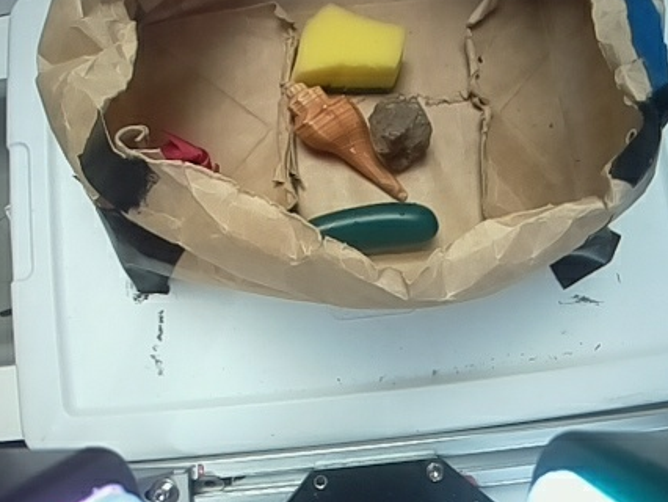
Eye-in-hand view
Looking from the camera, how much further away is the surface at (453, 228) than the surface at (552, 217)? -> 4.7 in
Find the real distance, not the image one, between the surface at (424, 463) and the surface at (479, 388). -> 2.0 in
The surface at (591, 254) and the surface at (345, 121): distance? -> 6.0 in
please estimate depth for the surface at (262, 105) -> 12.0 in
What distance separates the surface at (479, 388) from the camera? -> 11.0 in
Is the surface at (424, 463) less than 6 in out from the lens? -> nope
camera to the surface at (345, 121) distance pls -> 10.9 in
